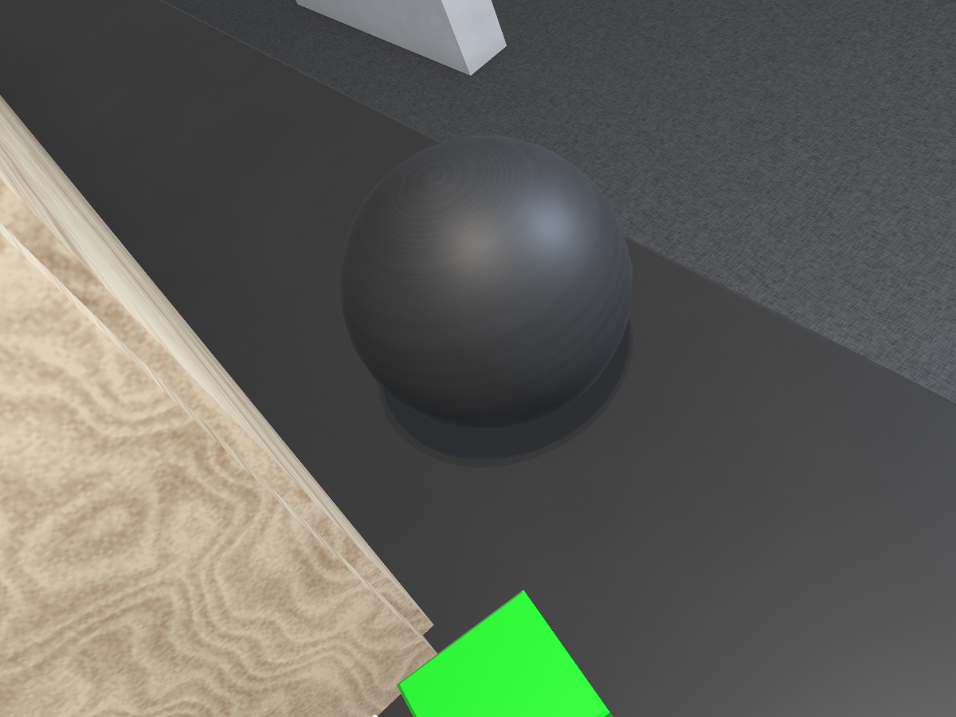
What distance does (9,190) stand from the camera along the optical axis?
0.102 meters

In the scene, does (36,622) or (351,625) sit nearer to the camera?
(36,622)

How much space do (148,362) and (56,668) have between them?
0.051 meters

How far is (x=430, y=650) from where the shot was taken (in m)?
0.197

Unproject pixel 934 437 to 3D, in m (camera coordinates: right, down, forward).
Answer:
(0.102, 0.018, 0.194)

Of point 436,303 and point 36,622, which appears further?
point 436,303

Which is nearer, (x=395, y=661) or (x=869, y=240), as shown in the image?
(x=395, y=661)

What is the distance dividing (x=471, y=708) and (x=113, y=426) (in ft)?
0.256

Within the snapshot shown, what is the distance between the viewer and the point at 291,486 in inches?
6.07

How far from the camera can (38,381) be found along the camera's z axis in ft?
0.354

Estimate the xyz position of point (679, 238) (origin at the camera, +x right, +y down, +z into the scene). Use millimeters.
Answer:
(299, -178, 1296)

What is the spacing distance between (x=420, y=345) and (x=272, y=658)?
0.226 ft

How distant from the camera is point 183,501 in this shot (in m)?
0.132

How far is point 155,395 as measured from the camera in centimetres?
11.9

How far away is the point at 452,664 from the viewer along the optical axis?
15.7 centimetres

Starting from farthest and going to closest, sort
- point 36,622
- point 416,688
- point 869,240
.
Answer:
point 869,240 > point 416,688 > point 36,622

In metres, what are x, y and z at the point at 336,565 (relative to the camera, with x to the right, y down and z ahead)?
(-0.026, 0.038, 0.161)

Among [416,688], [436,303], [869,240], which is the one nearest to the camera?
[416,688]

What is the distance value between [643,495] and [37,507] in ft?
0.444

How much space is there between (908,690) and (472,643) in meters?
0.084

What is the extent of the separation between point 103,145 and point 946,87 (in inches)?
50.97

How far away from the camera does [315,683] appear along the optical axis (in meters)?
0.176

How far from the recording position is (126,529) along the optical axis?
5.03 inches
